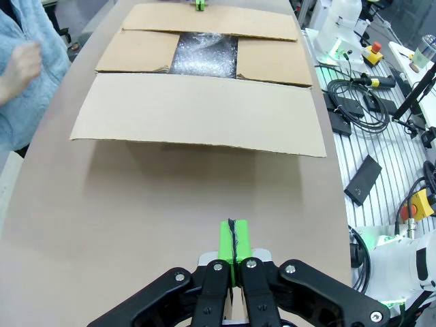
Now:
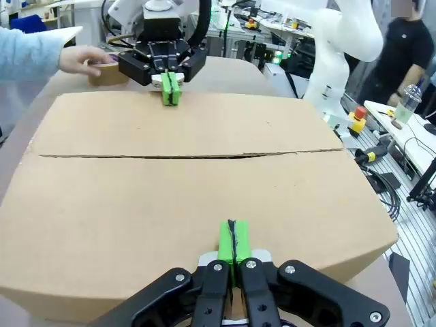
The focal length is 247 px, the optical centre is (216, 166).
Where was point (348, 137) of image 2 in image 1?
[360, 64]
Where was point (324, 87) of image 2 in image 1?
[337, 17]
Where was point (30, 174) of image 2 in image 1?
[121, 38]
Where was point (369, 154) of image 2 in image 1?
[373, 79]
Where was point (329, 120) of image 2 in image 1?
[341, 45]
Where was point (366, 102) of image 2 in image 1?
[390, 43]
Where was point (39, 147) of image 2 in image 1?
[125, 28]
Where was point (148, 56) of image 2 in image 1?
out of view
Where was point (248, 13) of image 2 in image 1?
out of view
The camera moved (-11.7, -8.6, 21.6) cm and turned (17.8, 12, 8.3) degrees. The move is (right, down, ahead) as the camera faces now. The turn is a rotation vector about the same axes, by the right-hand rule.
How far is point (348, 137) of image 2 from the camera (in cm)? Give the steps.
Match in image 1: (360, 64)
Lens distortion: too large to triangulate
Depth ~ 75.5 cm
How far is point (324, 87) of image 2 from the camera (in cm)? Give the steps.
Match in image 1: (337, 17)
Lens distortion: too large to triangulate
Depth ~ 63.2 cm
